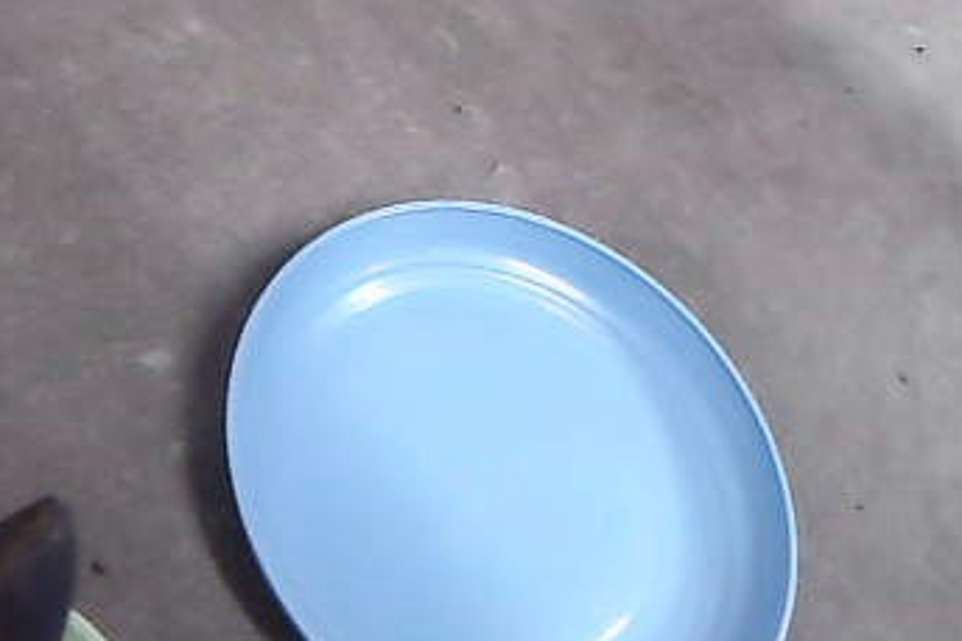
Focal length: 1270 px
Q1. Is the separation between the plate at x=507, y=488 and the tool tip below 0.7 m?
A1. Yep.

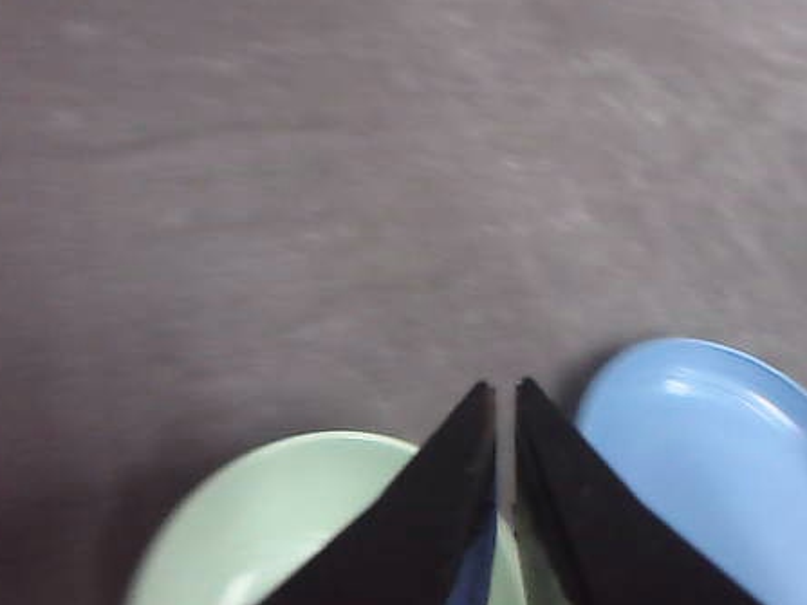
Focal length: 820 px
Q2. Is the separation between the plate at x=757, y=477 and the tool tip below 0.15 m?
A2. Nope.

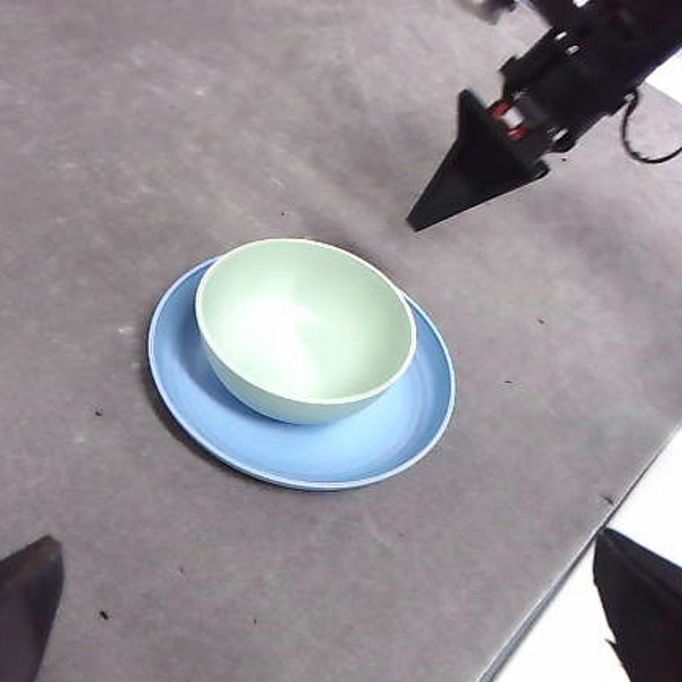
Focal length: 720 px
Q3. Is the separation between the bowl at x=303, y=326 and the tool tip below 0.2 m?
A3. Nope.

